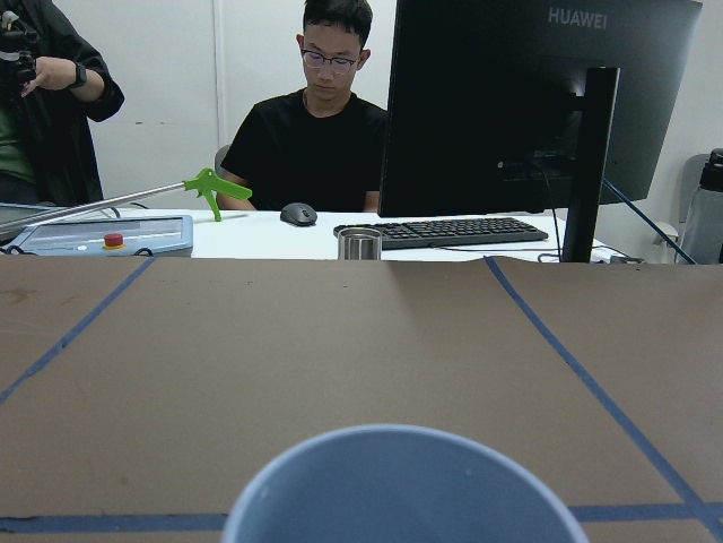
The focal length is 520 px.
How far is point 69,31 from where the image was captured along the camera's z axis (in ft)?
4.977

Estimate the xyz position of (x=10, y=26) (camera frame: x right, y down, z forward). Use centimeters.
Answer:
(-84.3, -58.2, 124.1)

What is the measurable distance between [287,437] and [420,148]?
1.518 feet

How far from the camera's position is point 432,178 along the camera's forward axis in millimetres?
702

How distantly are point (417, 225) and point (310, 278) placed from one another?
1.997ft

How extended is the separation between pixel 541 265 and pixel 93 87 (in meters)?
1.494

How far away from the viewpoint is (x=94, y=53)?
1.580 meters

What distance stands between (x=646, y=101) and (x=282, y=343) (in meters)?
0.723

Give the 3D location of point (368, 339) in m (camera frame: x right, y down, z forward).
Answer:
(0.005, 0.059, 0.436)

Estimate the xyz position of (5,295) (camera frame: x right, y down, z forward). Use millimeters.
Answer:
(-341, 25, 496)

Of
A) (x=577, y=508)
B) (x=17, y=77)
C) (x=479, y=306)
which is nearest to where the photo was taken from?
(x=577, y=508)

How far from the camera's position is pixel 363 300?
518mm

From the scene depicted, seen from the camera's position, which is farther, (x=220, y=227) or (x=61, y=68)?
(x=61, y=68)

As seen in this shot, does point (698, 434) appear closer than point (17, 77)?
Yes

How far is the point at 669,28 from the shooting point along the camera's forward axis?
78.5 cm

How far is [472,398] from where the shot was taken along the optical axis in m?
0.358

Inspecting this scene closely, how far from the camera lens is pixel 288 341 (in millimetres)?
431

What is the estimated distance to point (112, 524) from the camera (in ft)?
0.808

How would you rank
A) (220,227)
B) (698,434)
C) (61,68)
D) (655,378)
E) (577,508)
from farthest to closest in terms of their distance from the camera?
(61,68), (220,227), (655,378), (698,434), (577,508)

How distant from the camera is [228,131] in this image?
2.433 meters

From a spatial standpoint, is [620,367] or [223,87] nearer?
[620,367]

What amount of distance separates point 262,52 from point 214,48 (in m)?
0.213

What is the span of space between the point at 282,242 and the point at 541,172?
1.681ft
